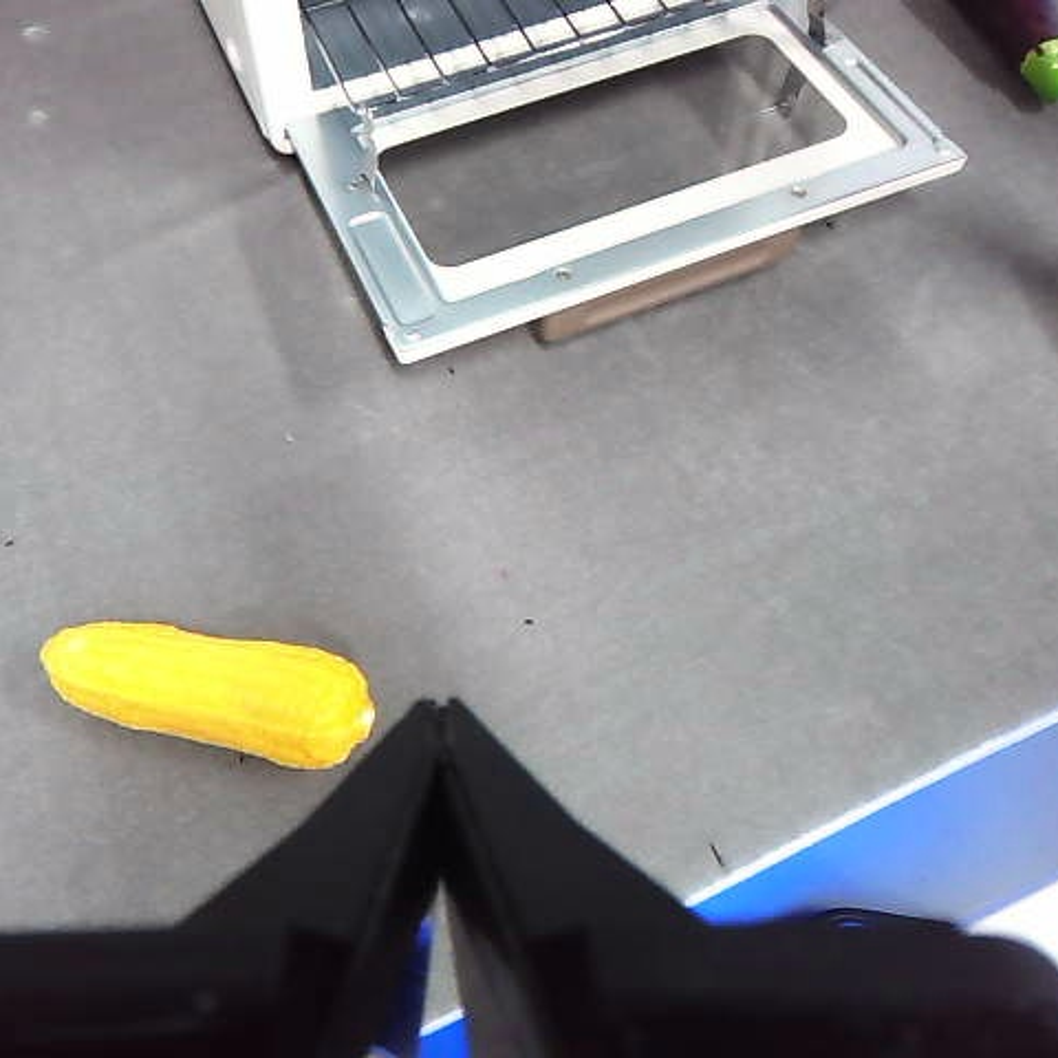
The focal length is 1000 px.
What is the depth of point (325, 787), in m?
0.402
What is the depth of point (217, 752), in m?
0.409
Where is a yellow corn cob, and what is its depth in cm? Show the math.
Pixel: (285, 704)
Edges: (45, 667), (374, 718)
Size in pixels = √((374 - 45)² + (718 - 667)²) = 333 px
Actual size ≈ 13.2 cm
Distance from the camera = focal length · actual size / size in pixels = 1000 · 13.2 / 333 = 39.6 cm
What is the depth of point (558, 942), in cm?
6.2
